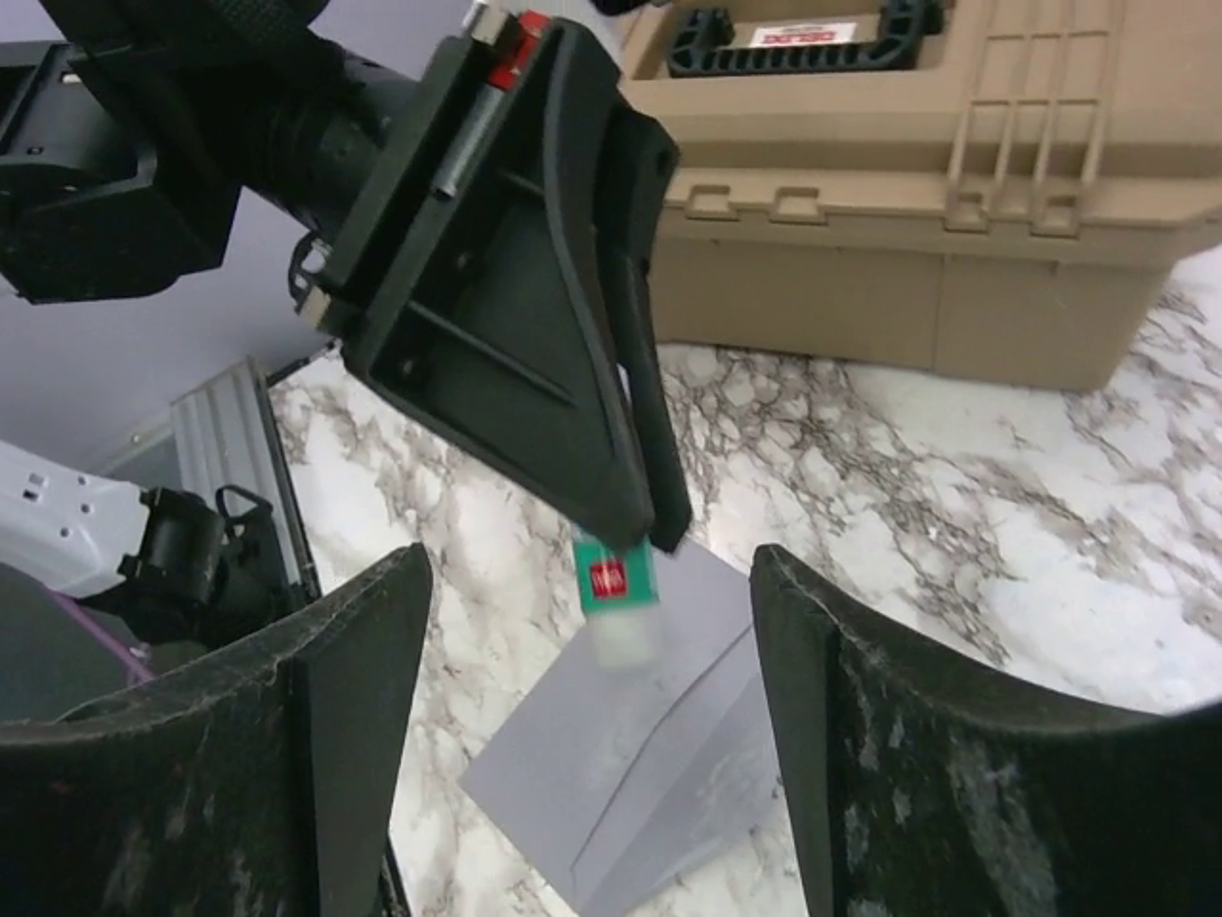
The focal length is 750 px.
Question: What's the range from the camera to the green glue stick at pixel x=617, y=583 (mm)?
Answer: 177

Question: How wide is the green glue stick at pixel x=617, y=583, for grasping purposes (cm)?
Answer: 1.8

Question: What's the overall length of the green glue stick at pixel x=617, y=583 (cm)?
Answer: 2.8

